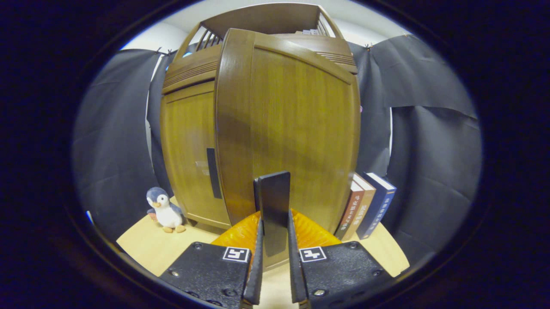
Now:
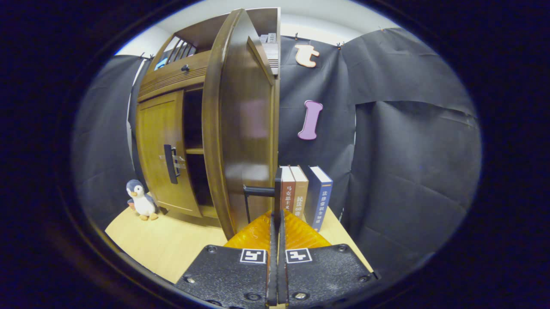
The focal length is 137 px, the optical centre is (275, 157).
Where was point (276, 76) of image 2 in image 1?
[354, 74]
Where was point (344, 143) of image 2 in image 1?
[380, 146]
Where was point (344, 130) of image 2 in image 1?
[380, 133]
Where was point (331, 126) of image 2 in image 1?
[370, 129]
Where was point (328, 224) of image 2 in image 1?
[377, 230]
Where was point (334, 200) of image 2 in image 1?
hidden
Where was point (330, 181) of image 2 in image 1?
[393, 188]
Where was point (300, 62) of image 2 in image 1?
hidden
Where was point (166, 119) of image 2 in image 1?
[207, 114]
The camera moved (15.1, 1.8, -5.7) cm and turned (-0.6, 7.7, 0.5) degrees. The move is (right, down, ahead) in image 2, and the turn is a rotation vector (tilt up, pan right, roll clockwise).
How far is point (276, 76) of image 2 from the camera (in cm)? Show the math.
Same point in image 1: (354, 74)
Lens distortion: too large to triangulate
Depth ~ 31.0 cm
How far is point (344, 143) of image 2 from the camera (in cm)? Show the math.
Same point in image 1: (380, 146)
Lens distortion: too large to triangulate
Depth ~ 97.1 cm
